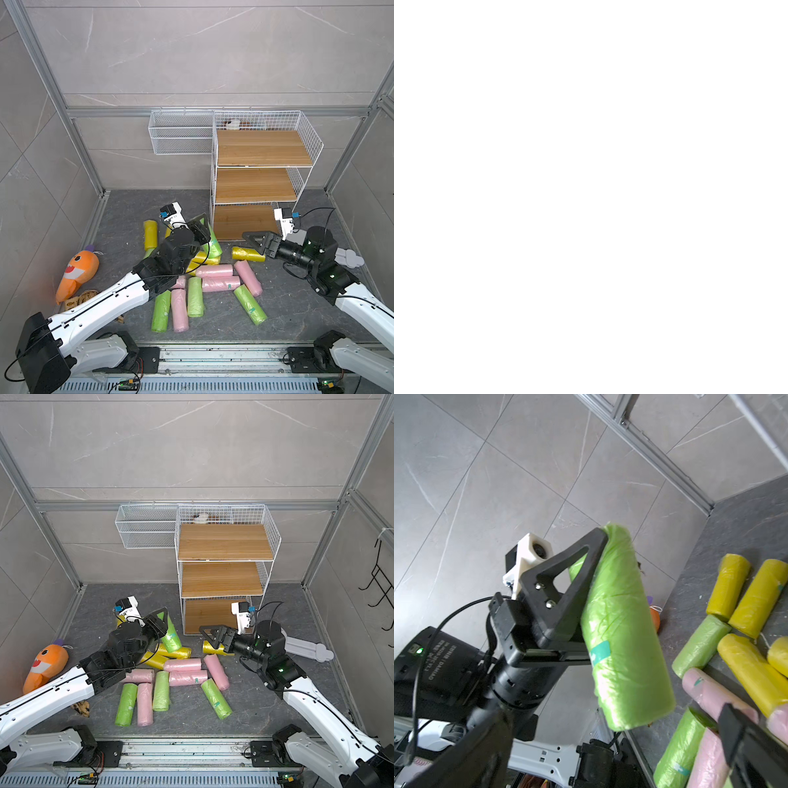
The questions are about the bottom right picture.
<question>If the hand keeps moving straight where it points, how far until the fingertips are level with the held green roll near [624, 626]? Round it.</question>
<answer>2 in</answer>
